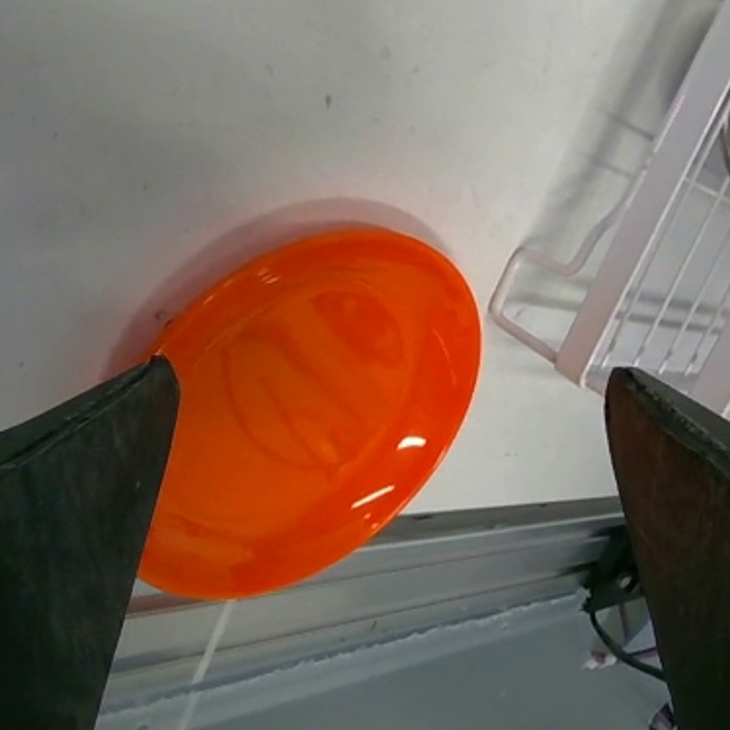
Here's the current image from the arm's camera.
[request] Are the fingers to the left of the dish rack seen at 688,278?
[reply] yes
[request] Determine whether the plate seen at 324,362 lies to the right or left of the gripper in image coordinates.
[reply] left
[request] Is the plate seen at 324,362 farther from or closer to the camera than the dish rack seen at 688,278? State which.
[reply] closer
